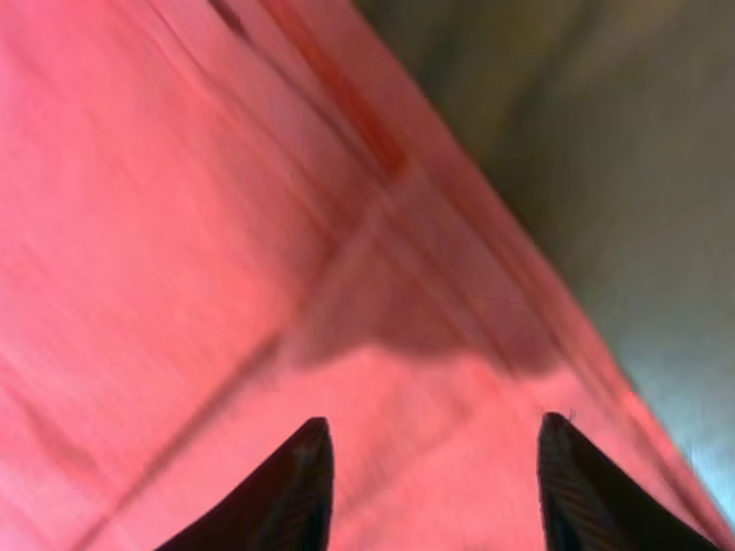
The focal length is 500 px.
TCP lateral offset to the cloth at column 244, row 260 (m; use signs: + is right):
-0.050
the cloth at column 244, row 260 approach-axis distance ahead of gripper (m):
0.050
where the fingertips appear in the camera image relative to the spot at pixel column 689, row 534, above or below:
above
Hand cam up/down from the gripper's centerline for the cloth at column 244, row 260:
up
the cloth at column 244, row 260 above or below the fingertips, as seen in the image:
above
